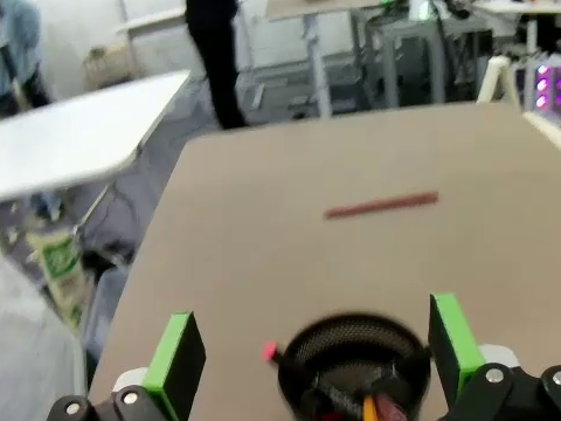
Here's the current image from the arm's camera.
190 millimetres: is the spot at (240, 313) farther than that from the camera?
A) No
B) Yes
Answer: B)
Estimate the camera's range to the spot at (120, 212).
A) 1254 millimetres
B) 2418 millimetres
Answer: B)
Of the spot at (233, 154) and the spot at (542, 392), which is a longer way from the camera?
A) the spot at (542, 392)
B) the spot at (233, 154)
Answer: B)
What is the distance between the camera and the spot at (378, 339)?
A) 245 millimetres
B) 733 millimetres
C) 424 millimetres
D) 1267 millimetres
Answer: A)
